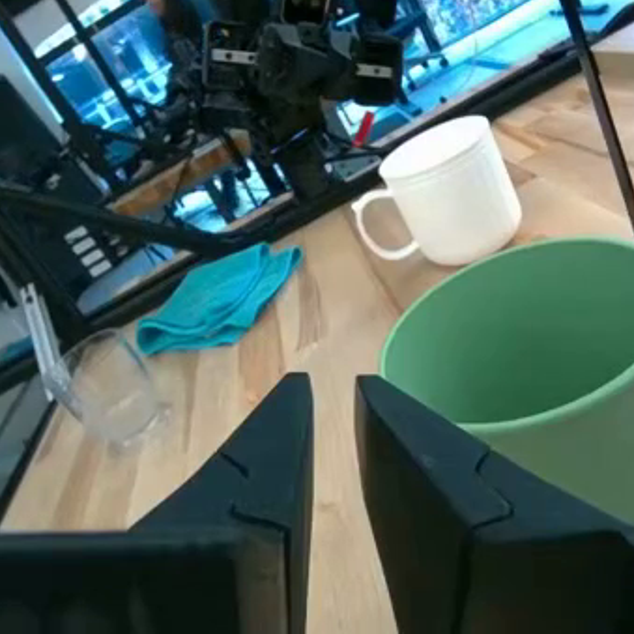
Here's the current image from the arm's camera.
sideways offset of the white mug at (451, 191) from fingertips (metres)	right 0.104
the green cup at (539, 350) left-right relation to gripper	right
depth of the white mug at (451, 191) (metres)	0.433
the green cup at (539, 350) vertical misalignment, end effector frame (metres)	down 0.032
